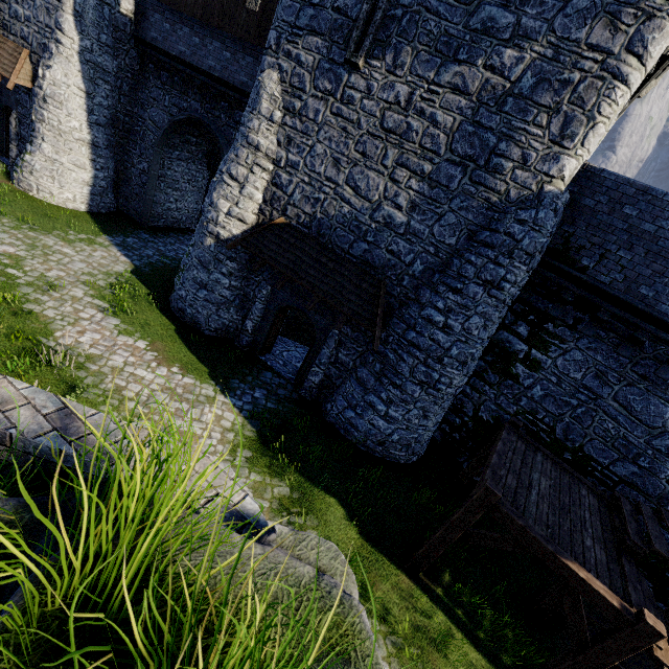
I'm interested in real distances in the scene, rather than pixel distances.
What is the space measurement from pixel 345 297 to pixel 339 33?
24.3 feet

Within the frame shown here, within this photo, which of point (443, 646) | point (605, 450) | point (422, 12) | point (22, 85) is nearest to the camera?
point (443, 646)

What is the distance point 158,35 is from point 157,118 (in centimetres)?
336

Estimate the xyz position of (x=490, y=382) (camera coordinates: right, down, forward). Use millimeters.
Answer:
(5398, 1643, 11555)

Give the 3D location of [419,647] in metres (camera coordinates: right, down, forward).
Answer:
(1.76, 6.47, 6.91)

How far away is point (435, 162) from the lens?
9.17m

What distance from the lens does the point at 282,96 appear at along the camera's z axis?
10594 mm

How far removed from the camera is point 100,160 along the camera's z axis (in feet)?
56.3

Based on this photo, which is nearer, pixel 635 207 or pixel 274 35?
pixel 635 207

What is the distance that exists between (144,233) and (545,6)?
18.8m

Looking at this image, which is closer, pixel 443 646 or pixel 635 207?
pixel 443 646

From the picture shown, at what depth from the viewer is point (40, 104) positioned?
15086mm

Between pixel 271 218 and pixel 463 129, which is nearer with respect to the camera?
pixel 463 129

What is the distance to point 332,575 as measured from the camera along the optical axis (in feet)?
7.83

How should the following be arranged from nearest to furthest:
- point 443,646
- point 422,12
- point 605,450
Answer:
point 443,646 < point 422,12 < point 605,450

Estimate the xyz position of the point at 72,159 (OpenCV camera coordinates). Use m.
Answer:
(-12.68, -8.48, 16.20)

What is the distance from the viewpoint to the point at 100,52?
15.1 metres

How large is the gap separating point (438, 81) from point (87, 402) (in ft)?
40.2

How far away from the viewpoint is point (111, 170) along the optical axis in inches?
714

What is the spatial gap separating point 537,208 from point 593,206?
2.02 meters

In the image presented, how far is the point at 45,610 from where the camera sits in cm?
131

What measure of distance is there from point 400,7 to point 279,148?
486 cm

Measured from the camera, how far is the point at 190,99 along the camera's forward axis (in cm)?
1595
